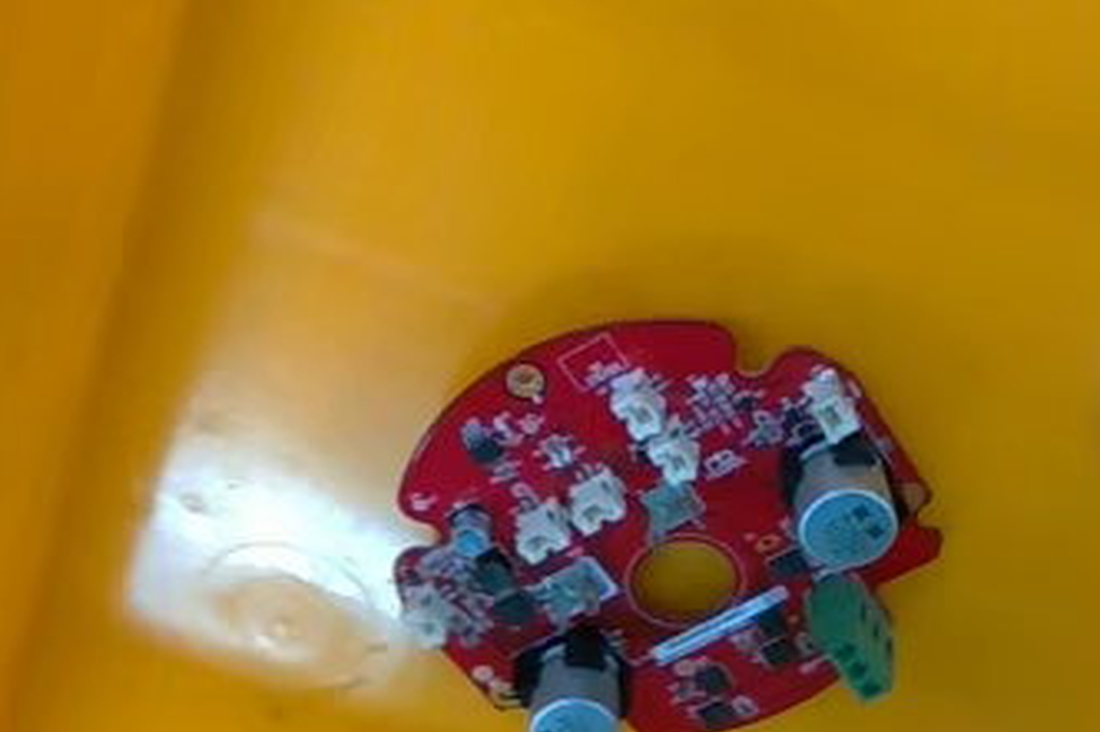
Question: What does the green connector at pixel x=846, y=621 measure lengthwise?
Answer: About 2.1 centimetres.

